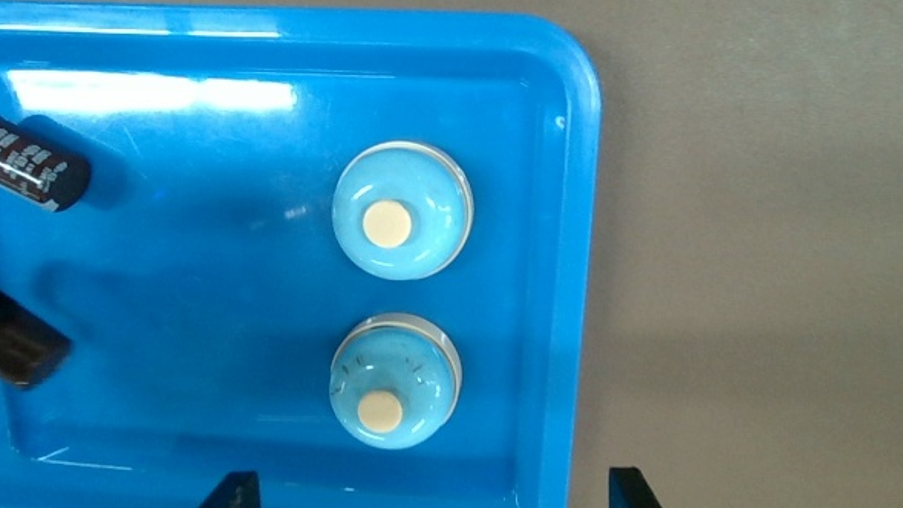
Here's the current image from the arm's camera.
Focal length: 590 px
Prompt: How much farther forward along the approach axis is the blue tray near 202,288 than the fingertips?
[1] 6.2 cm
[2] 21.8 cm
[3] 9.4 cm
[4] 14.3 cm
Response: 4

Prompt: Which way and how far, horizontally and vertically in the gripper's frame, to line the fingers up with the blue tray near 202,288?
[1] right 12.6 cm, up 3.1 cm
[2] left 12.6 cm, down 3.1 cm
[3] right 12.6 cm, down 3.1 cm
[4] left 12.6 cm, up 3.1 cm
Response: 4

